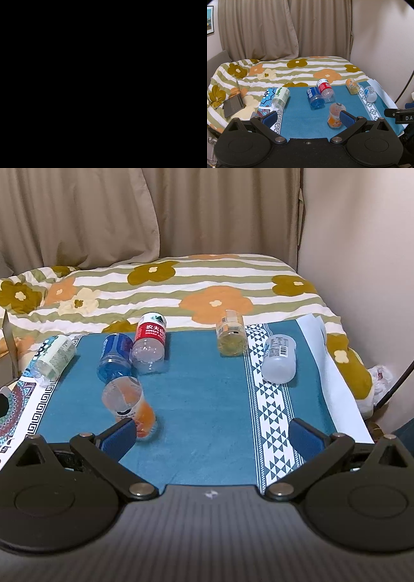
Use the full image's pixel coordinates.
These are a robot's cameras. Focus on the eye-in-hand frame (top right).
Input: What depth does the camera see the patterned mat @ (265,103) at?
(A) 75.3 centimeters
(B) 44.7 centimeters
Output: (B) 44.7 centimeters
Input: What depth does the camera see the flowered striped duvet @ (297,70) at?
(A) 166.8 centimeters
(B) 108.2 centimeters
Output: (B) 108.2 centimeters
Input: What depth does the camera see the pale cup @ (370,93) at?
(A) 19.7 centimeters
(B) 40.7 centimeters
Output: (B) 40.7 centimeters
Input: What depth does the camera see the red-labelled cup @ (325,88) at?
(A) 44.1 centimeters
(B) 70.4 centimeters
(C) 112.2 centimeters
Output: (A) 44.1 centimeters
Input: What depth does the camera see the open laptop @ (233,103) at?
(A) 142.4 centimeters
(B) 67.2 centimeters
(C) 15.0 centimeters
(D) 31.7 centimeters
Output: (B) 67.2 centimeters
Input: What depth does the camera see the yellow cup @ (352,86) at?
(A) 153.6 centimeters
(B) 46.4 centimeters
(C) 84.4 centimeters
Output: (B) 46.4 centimeters
